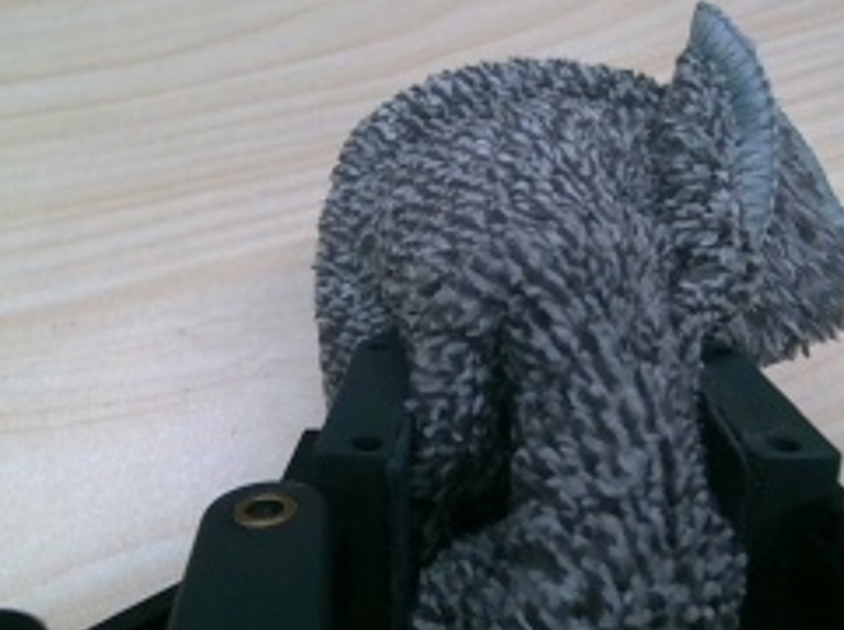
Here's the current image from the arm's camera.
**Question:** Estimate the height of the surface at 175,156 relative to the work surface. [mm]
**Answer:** 0

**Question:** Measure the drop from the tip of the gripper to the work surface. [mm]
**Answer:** 38

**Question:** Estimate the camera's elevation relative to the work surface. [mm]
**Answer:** 137

